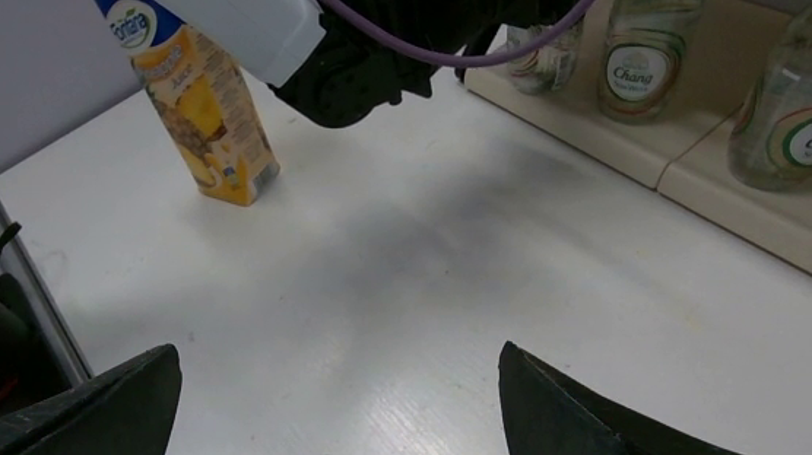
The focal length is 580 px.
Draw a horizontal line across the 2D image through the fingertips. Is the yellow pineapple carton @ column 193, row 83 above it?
Yes.
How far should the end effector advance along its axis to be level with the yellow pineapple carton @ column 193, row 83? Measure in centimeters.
Estimated 34.4cm.
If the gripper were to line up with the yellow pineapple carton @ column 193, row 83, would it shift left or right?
Left, I think.
